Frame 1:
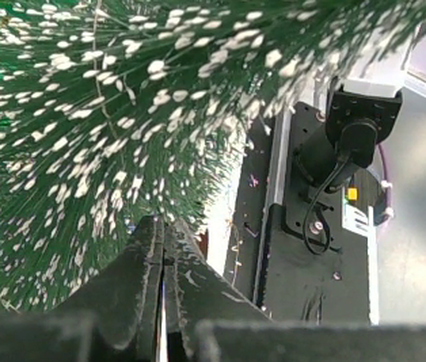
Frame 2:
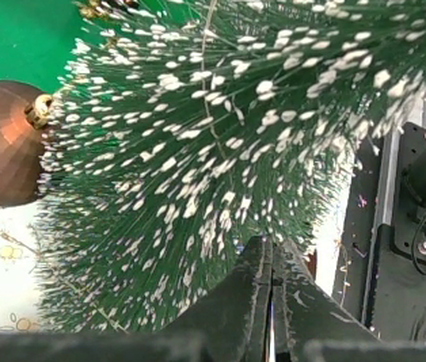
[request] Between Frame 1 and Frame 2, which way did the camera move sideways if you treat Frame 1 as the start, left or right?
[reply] Left
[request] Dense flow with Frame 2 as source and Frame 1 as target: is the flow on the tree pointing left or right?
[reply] Left
